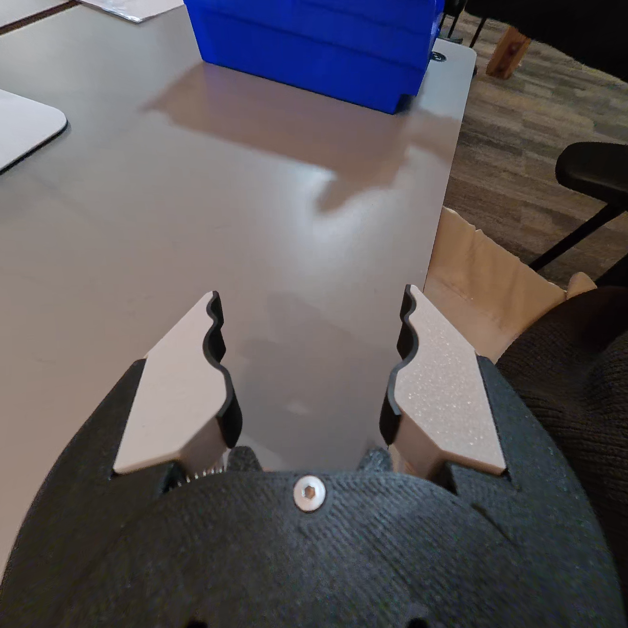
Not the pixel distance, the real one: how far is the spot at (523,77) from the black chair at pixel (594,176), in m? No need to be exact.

2.94

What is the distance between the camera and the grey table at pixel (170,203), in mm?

235

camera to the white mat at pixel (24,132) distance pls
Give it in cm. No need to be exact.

25

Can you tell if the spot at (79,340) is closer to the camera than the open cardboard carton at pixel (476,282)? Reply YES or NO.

YES

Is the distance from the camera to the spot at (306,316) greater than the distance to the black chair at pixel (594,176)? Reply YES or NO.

NO

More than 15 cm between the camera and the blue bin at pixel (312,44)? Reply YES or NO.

YES

